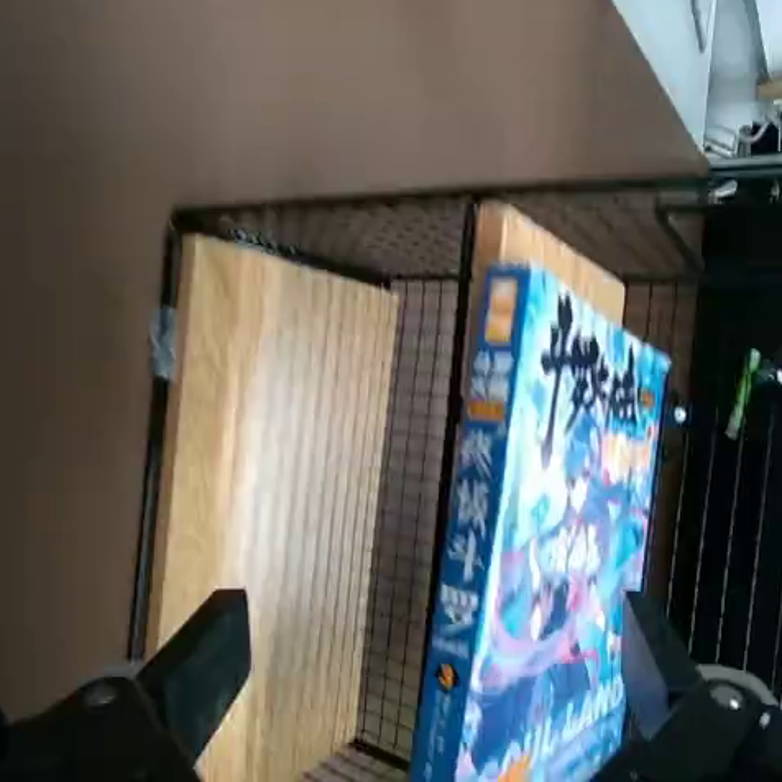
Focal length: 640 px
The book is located 5.5 cm from the end effector's fingertips.
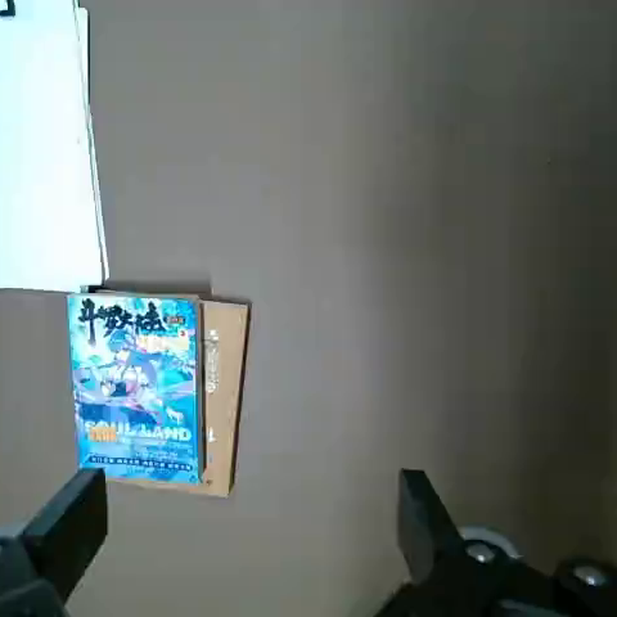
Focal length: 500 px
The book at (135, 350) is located 41.2 cm from the end effector's fingertips.
